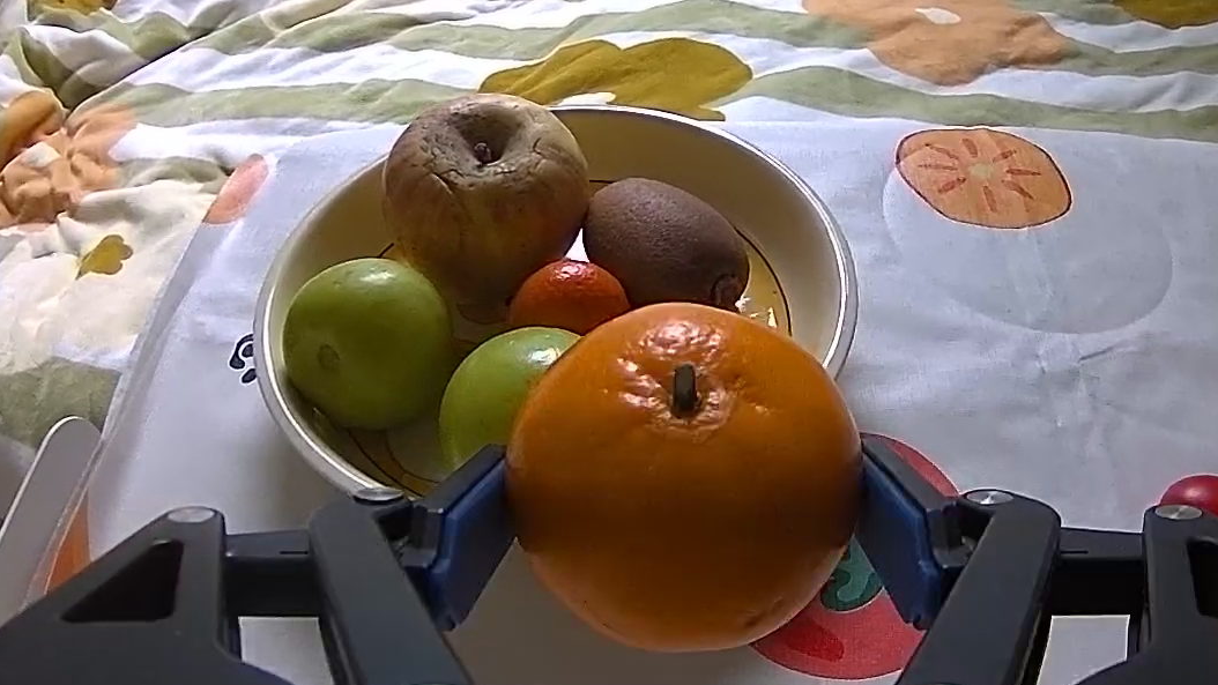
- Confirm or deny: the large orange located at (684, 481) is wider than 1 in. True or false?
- True
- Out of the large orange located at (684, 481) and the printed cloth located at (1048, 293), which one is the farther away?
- The printed cloth
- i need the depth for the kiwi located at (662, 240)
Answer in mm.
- ~278 mm
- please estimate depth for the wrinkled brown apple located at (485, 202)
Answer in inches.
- ~10.5 in
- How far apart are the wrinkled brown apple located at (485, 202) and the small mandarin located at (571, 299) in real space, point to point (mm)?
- ~42 mm
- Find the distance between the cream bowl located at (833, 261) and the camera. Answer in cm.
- ~28.1 cm
